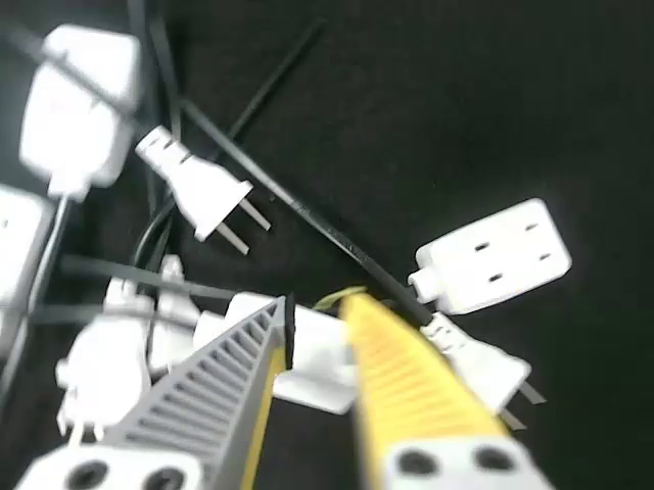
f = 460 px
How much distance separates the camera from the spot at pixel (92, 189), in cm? 17.6 centimeters or so.
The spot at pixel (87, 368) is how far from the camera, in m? That's 0.147 meters.
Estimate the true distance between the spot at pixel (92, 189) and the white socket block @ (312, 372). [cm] Around 10.6 centimeters, point to point.
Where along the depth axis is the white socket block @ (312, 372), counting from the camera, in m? Its depth is about 0.160 meters.
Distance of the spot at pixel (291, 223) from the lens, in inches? Roughly 7.1 inches from the viewpoint.
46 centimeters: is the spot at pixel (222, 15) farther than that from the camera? no
